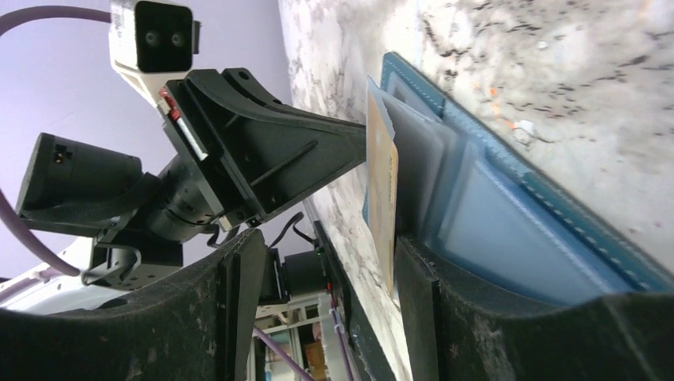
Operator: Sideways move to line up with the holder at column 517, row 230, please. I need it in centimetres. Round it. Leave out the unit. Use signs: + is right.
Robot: 5
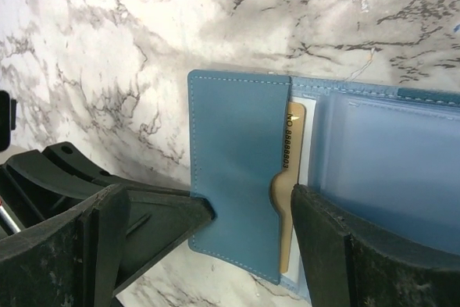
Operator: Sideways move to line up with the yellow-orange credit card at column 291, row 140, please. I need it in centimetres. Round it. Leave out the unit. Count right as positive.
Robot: 4
